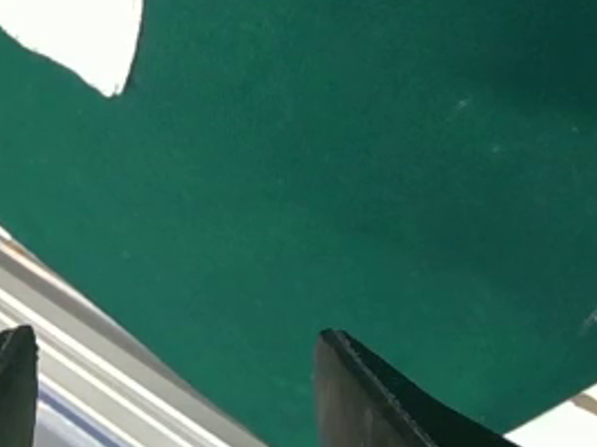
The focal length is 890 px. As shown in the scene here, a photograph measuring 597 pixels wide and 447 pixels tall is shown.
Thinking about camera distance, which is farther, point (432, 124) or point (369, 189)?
point (369, 189)

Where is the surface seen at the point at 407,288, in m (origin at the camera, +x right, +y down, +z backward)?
(0.027, 0.016, -0.226)

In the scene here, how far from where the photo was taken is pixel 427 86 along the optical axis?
185 mm

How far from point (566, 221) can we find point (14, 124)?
6.63 inches

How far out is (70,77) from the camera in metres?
0.24

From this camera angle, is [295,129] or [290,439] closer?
[295,129]

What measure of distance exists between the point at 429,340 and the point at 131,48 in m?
0.11

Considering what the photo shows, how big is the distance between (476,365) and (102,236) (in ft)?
0.41

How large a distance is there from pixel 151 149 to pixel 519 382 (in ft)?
0.37

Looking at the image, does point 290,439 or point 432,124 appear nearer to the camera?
point 432,124

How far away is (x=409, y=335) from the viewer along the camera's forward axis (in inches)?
9.36

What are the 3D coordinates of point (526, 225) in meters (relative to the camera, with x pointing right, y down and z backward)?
(0.048, 0.001, -0.195)

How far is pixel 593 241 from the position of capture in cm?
18.9

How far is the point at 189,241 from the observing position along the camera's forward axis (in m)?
0.26

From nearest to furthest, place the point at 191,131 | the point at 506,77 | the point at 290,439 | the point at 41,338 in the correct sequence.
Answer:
the point at 506,77
the point at 191,131
the point at 290,439
the point at 41,338

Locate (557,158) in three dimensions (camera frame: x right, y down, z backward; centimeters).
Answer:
(5.0, -1.3, -18.1)

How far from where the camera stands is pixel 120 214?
27.3 cm

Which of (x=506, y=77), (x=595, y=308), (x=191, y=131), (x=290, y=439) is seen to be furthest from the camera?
(x=290, y=439)

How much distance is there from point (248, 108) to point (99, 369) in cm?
18.1

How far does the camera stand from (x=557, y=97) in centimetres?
17.2

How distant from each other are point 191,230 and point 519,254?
98 mm

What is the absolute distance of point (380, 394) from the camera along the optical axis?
110mm

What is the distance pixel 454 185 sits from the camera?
0.20m
